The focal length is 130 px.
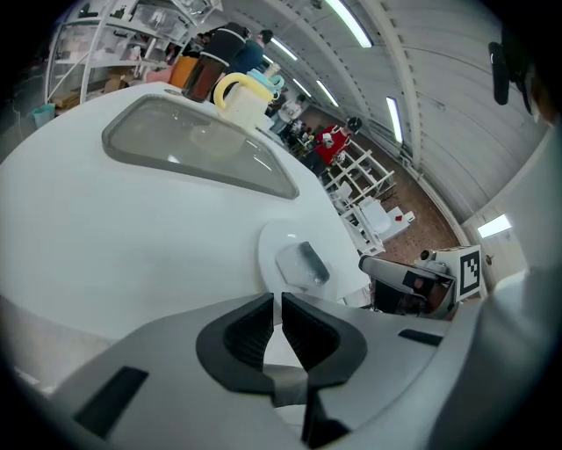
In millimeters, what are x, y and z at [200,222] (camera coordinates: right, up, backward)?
(-78, 4, -119)

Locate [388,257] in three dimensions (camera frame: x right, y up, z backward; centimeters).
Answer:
(276.4, -80.0, -279.1)

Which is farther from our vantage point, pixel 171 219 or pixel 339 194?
pixel 339 194

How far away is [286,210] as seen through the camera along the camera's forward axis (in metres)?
0.248

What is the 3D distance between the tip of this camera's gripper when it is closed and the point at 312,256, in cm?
7.8

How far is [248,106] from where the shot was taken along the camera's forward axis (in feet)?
0.923

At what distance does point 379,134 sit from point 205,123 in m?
4.788

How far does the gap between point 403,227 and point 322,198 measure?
3.145 meters

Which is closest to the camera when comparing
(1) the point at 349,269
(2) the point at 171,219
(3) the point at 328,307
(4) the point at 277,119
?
(3) the point at 328,307

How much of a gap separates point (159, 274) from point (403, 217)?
3666mm

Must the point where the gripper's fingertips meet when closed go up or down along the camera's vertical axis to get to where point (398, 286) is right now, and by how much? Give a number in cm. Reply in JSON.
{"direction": "down", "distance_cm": 2.1}

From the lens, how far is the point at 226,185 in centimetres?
17.3

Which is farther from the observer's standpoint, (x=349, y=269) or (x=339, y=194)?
(x=339, y=194)

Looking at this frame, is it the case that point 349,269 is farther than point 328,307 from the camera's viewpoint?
Yes

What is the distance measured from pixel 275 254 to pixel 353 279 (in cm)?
25.7

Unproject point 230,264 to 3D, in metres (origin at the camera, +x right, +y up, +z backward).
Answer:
(-0.046, -0.035, -0.118)

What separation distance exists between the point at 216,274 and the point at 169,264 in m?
0.039

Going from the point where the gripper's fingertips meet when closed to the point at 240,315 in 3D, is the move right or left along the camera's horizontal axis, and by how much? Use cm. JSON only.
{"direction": "left", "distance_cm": 3.1}

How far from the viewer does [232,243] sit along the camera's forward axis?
0.132m

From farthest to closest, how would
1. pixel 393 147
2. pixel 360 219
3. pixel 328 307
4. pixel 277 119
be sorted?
pixel 393 147 → pixel 277 119 → pixel 360 219 → pixel 328 307

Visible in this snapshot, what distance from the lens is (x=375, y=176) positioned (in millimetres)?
3048

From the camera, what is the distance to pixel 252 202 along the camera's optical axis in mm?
192

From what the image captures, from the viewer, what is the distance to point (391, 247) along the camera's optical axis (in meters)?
2.788

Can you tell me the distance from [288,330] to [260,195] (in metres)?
0.190

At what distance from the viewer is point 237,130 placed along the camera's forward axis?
12.49 inches

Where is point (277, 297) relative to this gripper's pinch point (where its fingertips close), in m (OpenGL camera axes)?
(-0.010, -0.022, -0.021)

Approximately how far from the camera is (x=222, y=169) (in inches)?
7.09
